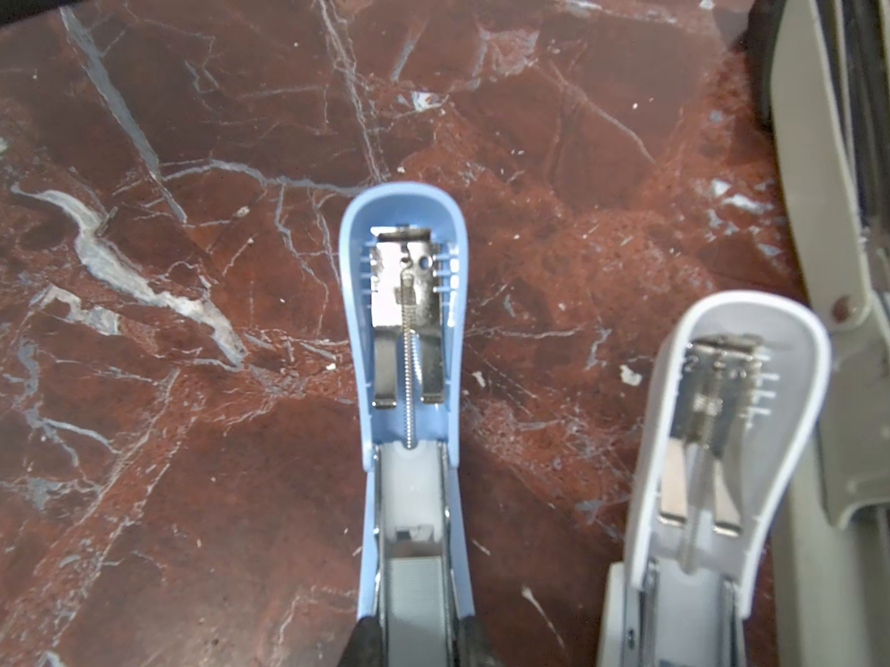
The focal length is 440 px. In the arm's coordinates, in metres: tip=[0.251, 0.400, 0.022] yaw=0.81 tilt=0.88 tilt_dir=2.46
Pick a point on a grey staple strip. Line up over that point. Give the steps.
Grey staple strip: at (417, 601)
Spot straight below the gripper: (408, 636)
Error right in the image ≈ 0.002 m
Error up in the image ≈ 0.006 m
Image right, in the arm's axes = (cos(yaw), sin(yaw)) = (cos(0.81), sin(0.81)) = (0.689, 0.724)
Image up, in the arm's axes = (-sin(yaw), cos(yaw)) = (-0.724, 0.689)
Move = error right · image right + error up · image up = 0.002 · (0.689, 0.724) + 0.006 · (-0.724, 0.689) = (-0.003, 0.006) m
New position = tip + move = (0.251, 0.400) + (-0.003, 0.006) = (0.248, 0.406) m
Distance to move = √((-0.003)² + 0.006²) = 0.007 m
Lined up to begin with (within 0.02 m)? 0.007 < 0.02, so yes
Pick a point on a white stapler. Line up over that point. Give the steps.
White stapler: at (748, 413)
Spot straight below the gripper: (408, 636)
Error right in the image ≈ 0.072 m
Error up in the image ≈ 0.039 m
Image right, in the arm's axes = (cos(yaw), sin(yaw)) = (cos(0.81), sin(0.81)) = (0.689, 0.724)
Image up, in the arm's axes = (-sin(yaw), cos(yaw)) = (-0.724, 0.689)
Move = error right · image right + error up · image up = 0.072 · (0.689, 0.724) + 0.039 · (-0.724, 0.689) = (0.021, 0.079) m
New position = tip + move = (0.251, 0.400) + (0.021, 0.079) = (0.272, 0.479) m
Distance to move = √(0.021² + 0.079²) = 0.082 m
Lined up to begin with (within 0.02 m)? 0.082 ≥ 0.02, so no
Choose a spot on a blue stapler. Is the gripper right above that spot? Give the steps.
Blue stapler: at (409, 468)
Spot straight below the gripper: (408, 636)
Error right in the image ≈ 0.001 m
Error up in the image ≈ 0.034 m
Image right, in the arm's axes = (cos(yaw), sin(yaw)) = (cos(0.81), sin(0.81)) = (0.689, 0.724)
Image up, in the arm's axes = (-sin(yaw), cos(yaw)) = (-0.724, 0.689)
Move = error right · image right + error up · image up = 0.001 · (0.689, 0.724) + 0.034 · (-0.724, 0.689) = (-0.024, 0.024) m
New position = tip + move = (0.251, 0.400) + (-0.024, 0.024) = (0.227, 0.424) m
Distance to move = √((-0.024)² + 0.024²) = 0.034 m
Lined up (within 0.02 m)? 0.034 ≥ 0.02, so no
